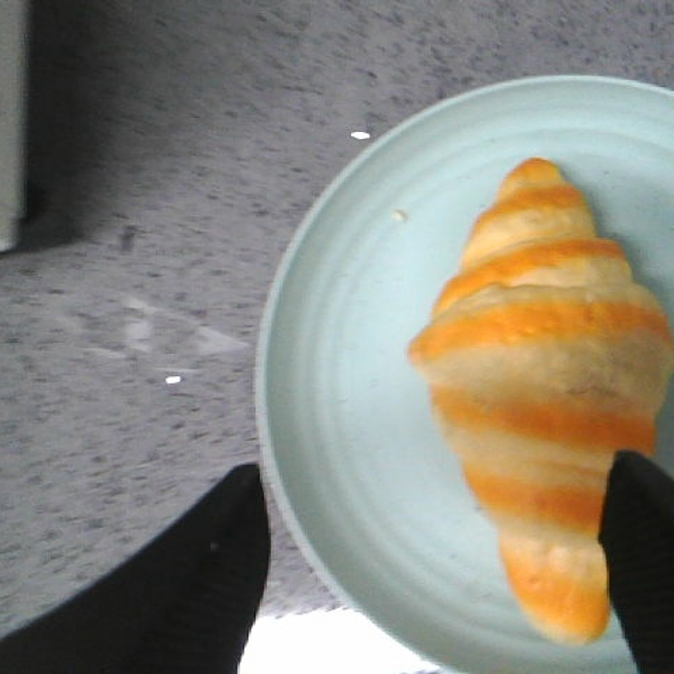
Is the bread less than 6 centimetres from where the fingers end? No.
